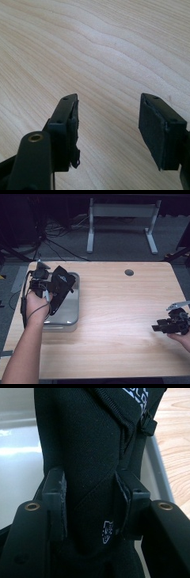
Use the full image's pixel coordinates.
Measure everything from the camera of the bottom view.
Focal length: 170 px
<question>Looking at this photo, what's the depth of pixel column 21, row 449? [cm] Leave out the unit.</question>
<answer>21.6</answer>
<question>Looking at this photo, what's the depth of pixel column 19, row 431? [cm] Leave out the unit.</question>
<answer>21.9</answer>
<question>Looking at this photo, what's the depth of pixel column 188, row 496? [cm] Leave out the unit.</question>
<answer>29.4</answer>
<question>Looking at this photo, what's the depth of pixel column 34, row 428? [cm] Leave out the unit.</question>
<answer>22.7</answer>
